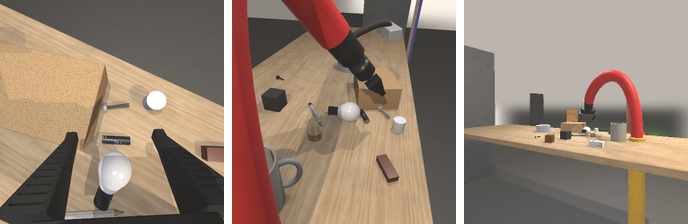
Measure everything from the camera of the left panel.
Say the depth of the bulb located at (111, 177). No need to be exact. About 0.16 m.
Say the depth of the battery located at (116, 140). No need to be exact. About 0.20 m.
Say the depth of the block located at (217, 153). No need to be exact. About 0.19 m.
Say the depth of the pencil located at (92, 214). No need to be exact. About 0.20 m.
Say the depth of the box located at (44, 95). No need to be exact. About 0.15 m.
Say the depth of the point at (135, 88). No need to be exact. About 0.22 m.
